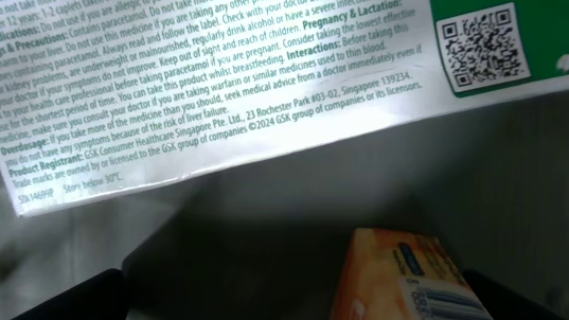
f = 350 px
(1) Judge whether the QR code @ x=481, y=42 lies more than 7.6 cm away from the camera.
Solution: No
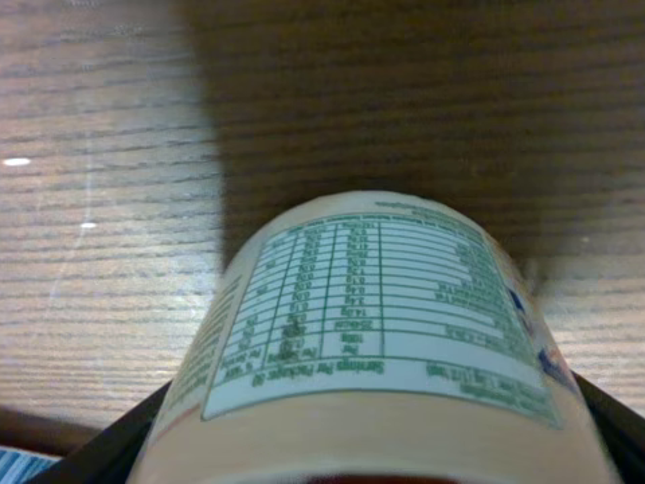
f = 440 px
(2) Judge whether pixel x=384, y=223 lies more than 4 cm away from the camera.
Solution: Yes
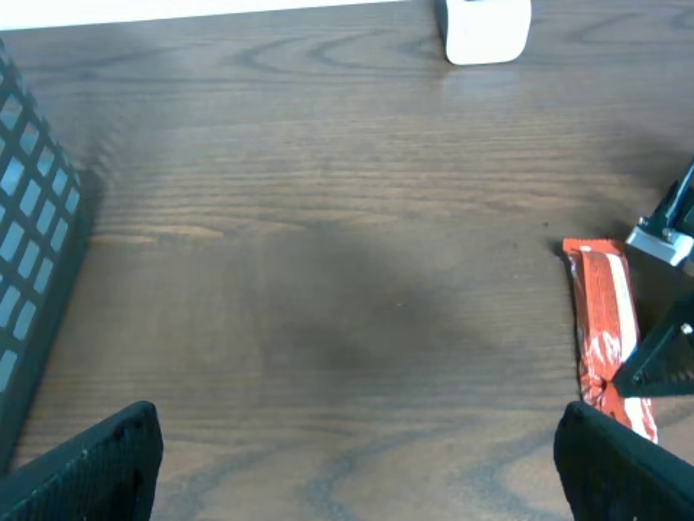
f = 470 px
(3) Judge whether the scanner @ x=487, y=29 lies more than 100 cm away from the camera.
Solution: No
